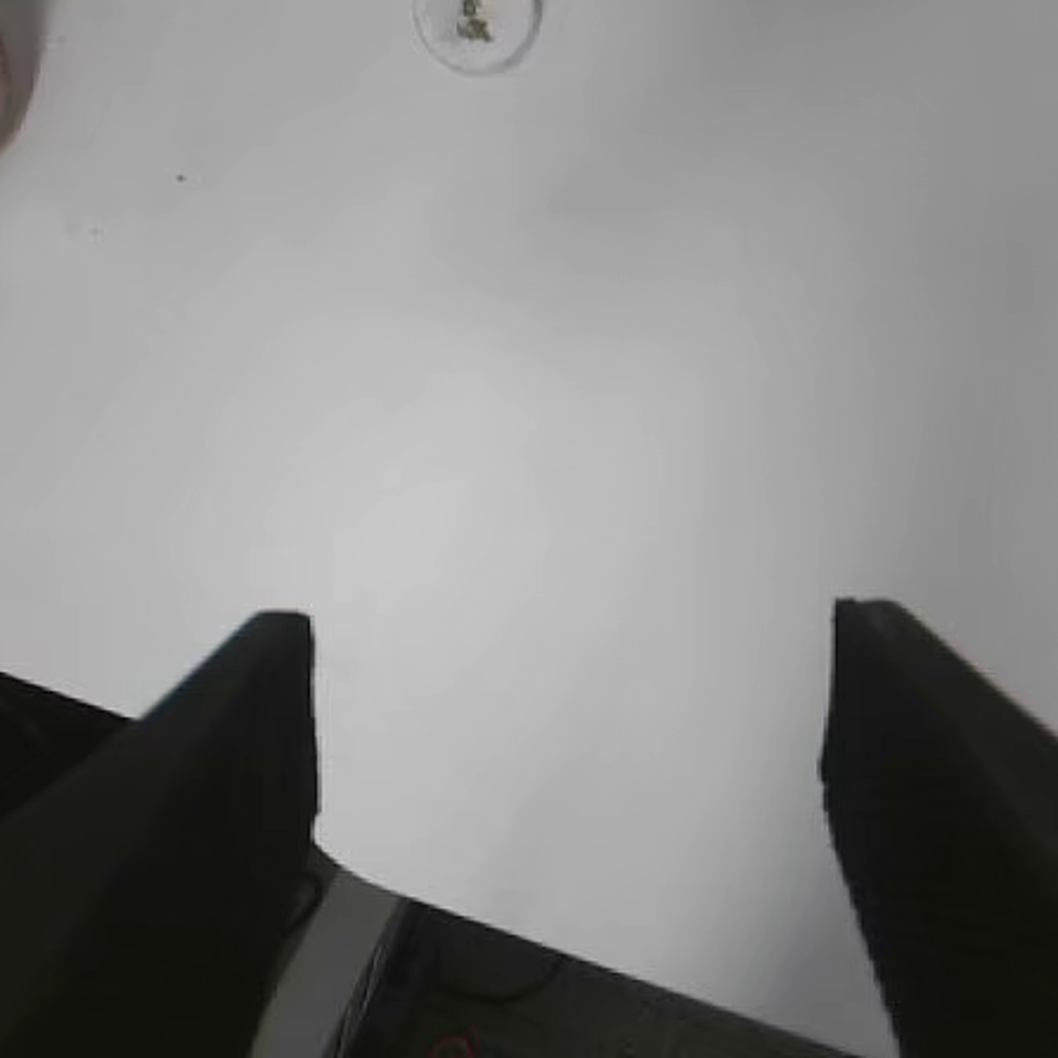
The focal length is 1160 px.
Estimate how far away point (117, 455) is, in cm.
31.8
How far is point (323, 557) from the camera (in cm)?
32.3
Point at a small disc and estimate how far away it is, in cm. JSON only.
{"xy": [476, 8], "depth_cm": 27.9}
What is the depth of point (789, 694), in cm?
32.8
